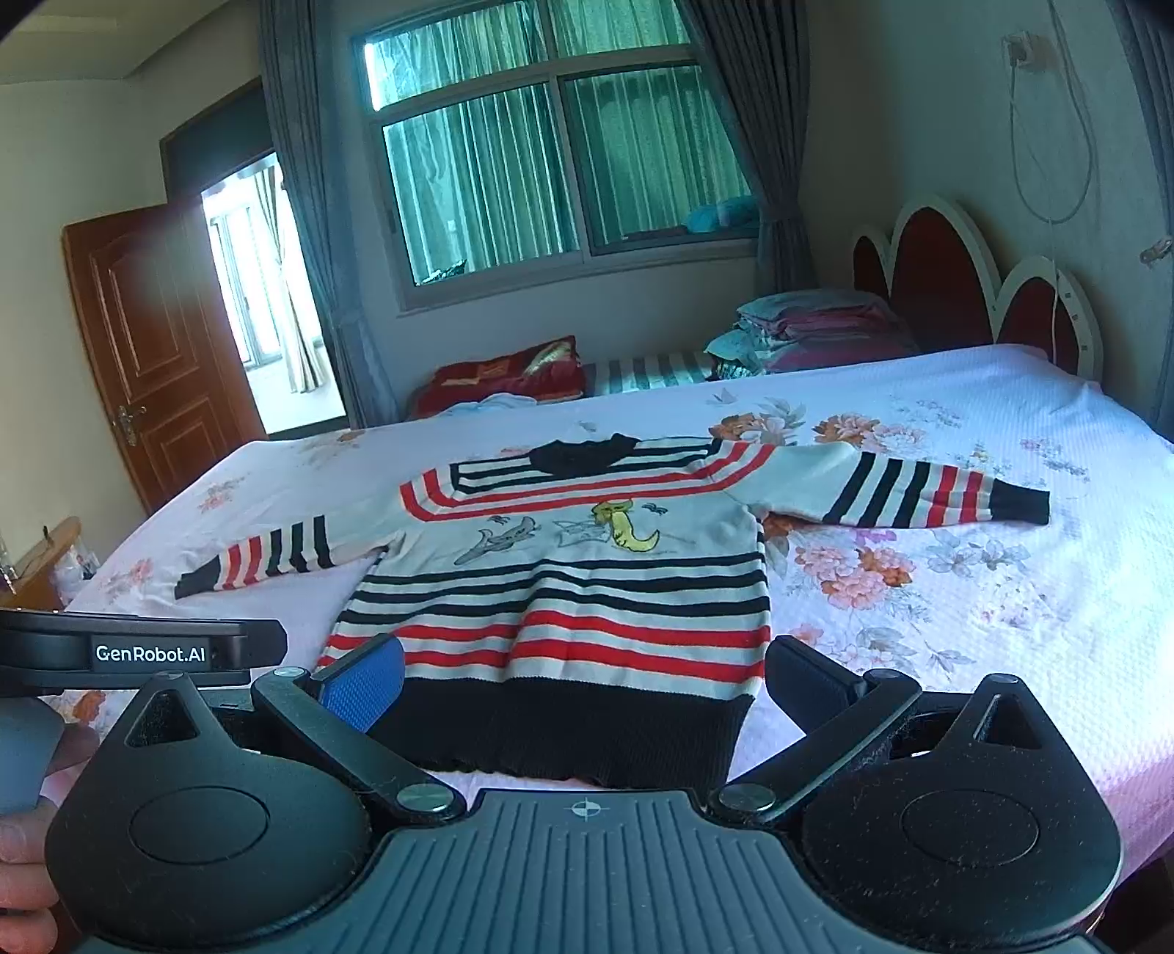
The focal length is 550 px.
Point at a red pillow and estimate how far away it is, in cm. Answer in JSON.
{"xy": [548, 372], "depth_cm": 187.1}
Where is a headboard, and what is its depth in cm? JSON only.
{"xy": [935, 273], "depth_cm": 130.5}
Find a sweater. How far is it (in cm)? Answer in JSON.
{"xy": [577, 601], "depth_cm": 47.8}
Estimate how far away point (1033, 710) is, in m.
0.064
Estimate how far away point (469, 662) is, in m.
0.444
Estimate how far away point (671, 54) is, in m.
1.651
